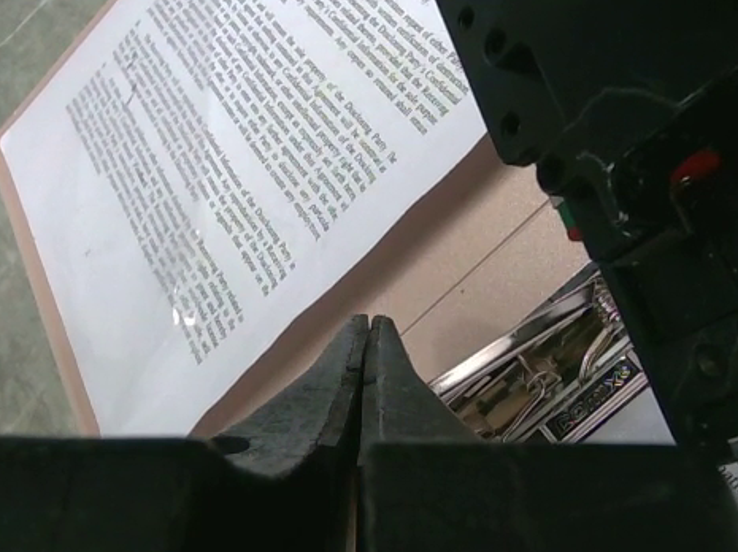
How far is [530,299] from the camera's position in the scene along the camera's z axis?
16.2 centimetres

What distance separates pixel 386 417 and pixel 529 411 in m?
0.078

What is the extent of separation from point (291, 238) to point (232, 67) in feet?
0.270

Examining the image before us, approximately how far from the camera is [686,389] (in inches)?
3.00

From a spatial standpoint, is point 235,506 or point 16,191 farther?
point 16,191

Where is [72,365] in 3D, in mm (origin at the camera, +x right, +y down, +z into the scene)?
(-117, 35, 250)

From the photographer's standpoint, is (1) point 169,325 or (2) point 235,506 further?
(1) point 169,325

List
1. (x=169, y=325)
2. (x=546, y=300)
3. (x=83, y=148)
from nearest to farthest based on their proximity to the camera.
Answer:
(x=546, y=300)
(x=169, y=325)
(x=83, y=148)

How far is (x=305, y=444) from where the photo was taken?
0.250 feet

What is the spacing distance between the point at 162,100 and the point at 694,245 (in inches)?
9.23

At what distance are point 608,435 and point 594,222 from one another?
0.085 m

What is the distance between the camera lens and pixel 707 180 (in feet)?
0.241

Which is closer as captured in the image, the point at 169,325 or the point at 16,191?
the point at 169,325

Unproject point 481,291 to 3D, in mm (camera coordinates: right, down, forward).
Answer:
(31, 4, 170)

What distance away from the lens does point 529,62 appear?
79 mm

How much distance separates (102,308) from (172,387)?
0.053 meters

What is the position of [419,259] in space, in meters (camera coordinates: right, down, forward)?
(0.015, -0.005, 0.182)

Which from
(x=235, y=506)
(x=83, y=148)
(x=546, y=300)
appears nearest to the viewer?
(x=235, y=506)

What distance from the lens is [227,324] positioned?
21.3 centimetres

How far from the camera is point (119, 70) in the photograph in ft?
0.924

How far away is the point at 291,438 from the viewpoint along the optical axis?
0.257ft

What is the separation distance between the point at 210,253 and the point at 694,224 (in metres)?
0.179

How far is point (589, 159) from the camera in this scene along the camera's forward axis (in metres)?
0.066
